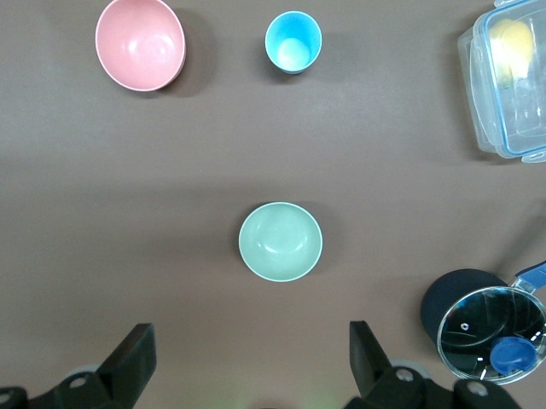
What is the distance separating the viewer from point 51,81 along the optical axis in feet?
1.822

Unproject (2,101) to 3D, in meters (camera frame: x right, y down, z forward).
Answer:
(-0.471, -0.180, 0.567)

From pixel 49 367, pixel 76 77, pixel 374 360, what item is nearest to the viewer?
pixel 374 360

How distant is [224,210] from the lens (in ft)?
1.921

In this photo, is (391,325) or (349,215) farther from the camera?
(391,325)

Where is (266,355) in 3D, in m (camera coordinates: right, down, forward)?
(-0.017, 0.293, 0.641)

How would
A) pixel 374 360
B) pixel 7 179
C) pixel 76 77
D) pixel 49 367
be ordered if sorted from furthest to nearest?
pixel 49 367 → pixel 7 179 → pixel 76 77 → pixel 374 360

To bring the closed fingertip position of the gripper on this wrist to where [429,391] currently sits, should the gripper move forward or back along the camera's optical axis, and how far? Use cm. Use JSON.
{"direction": "back", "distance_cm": 6.3}

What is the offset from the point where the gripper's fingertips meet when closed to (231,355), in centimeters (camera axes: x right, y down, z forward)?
(-7.5, 23.5, 48.2)

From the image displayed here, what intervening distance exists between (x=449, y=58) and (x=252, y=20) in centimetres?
31.3

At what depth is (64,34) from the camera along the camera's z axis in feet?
1.770

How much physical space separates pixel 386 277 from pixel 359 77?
0.347 meters

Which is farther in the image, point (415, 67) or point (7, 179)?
point (7, 179)

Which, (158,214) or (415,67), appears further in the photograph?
(158,214)

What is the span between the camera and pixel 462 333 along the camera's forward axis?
514 millimetres

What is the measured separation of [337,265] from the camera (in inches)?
23.38

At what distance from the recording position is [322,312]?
24.19 inches

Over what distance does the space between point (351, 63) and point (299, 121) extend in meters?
0.121

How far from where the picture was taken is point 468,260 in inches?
22.65

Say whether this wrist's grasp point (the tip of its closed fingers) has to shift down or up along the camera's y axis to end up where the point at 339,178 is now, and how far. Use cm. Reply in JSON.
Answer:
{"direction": "up", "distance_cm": 10.6}

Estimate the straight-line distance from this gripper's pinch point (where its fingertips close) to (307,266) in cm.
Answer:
40.0

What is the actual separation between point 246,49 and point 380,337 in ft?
1.847

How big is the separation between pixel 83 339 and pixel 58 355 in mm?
71

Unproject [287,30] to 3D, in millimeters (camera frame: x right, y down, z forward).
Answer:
(19, -267, 498)

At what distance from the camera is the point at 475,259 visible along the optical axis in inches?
22.61

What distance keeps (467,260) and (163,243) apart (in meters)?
0.543

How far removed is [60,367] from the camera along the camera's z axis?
2.227ft
